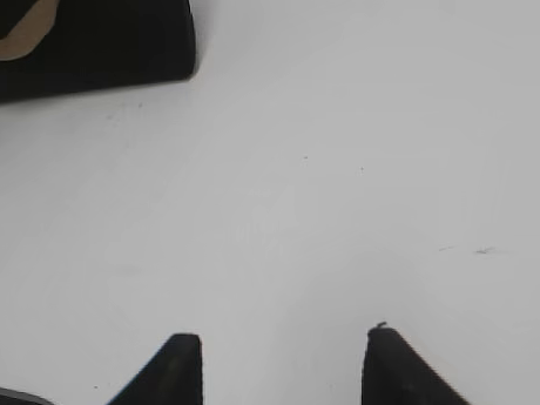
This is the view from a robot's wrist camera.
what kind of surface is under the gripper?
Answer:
it's a plain, whitish surface with a few small dark marks and specks.
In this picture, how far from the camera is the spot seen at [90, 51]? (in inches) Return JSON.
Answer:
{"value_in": 17.3}
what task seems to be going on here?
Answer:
unclear, nothing is being gripped
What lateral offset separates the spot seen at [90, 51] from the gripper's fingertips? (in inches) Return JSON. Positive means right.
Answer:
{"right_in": -5.5}
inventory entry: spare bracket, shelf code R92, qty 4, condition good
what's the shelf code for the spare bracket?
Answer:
the shelf code is R92.
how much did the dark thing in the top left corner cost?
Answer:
can't tell from the photo
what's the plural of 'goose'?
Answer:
geese
